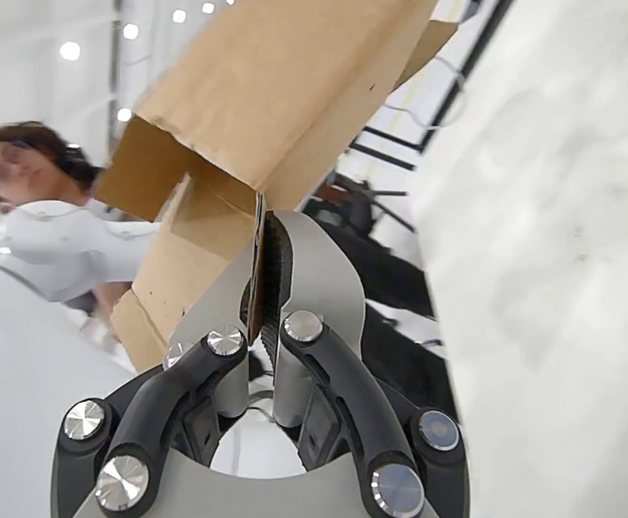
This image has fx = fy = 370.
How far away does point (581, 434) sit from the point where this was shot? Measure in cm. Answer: Approximately 22.8 centimetres.
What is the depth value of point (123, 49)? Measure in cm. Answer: Approximately 428.2 centimetres.
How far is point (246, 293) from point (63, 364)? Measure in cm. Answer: Approximately 33.1 centimetres.
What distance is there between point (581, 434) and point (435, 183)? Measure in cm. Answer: Approximately 38.6 centimetres.
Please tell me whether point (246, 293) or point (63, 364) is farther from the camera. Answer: Point (63, 364).
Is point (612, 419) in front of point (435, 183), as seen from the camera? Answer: Yes.
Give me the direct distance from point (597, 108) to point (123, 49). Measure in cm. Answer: Approximately 545.5 centimetres.
